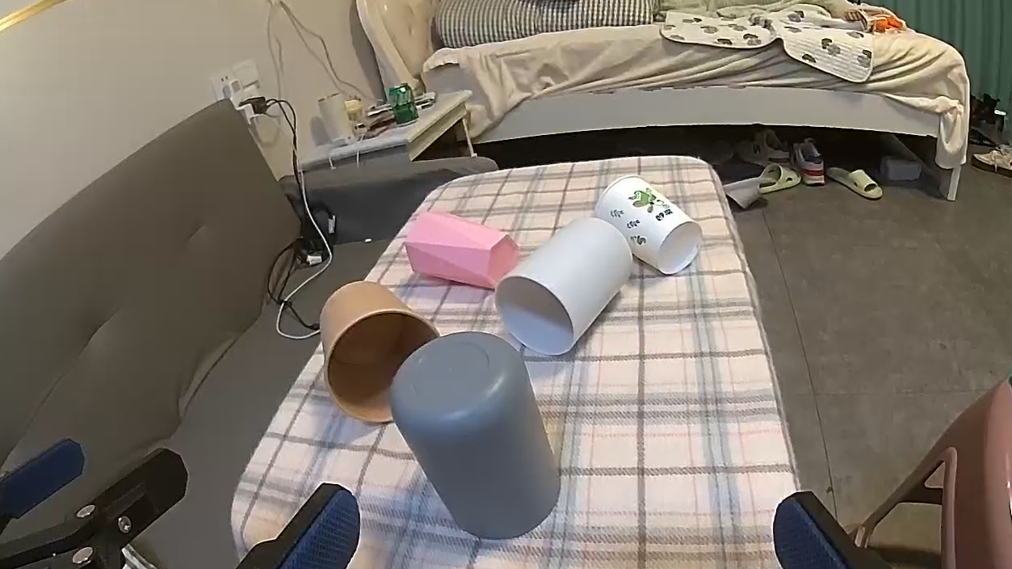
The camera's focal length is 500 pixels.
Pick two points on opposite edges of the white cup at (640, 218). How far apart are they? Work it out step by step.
Real span ≈ 10.0 cm
Edges: (606, 190), (691, 260)
Span in pixels = √((691 − 606)² + (260 − 190)²) = 110 px
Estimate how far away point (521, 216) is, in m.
0.57
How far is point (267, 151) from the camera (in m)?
1.09
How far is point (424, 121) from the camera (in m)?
1.23
